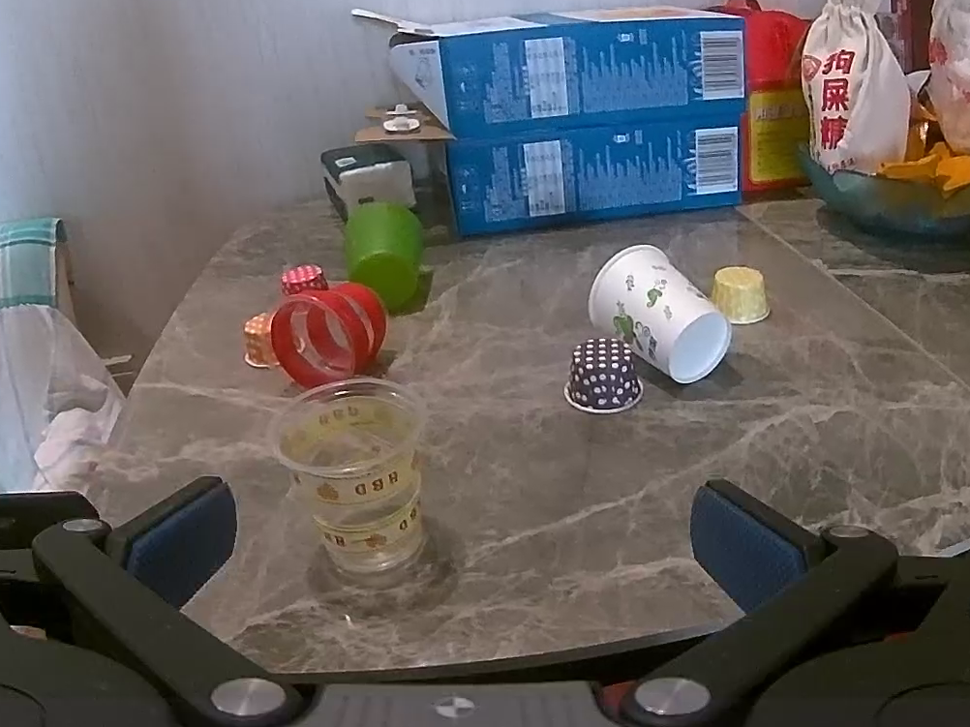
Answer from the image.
Suppose the white printed paper cup at (660, 310) gets towed away from the green cup at (384, 245). Which side of the white printed paper cup at (660, 310) is at the front, right or left? Answer: Right
Which direction should the green cup at (384, 245) be nudged, left or right, to bring it sideways toward the white printed paper cup at (660, 310) in the picture? Answer: Right
